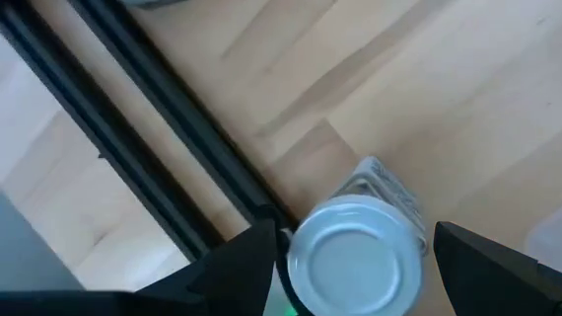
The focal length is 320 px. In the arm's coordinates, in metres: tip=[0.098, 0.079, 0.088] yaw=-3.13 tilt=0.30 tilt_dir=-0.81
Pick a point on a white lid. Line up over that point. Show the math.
White lid: at (353, 257)
Going straight down, the gripper lands at: (348, 236)
Error right in the image ~ 0.003 m
Error up in the image ~ -0.004 m
Image right, in the arm's axes = (cos(yaw), sin(yaw)) = (cos(-3.13), sin(-3.13)) = (-1.000, -0.012)
Image up, in the arm's axes = (-sin(yaw), cos(yaw)) = (0.012, -1.000)
Move = error right * image right + error up * image up = 0.003 * (-1.000, -0.012) + (-0.004) * (0.012, -1.000) = (-0.003, 0.004) m
Target = tip + move = (0.098, 0.079) + (-0.003, 0.004) = (0.095, 0.083) m
Length of the move = sqrt((-0.003)**2 + 0.004**2) = 0.005 m
Lined up before moving (within 0.02 m)? 0.005 < 0.02, so yes
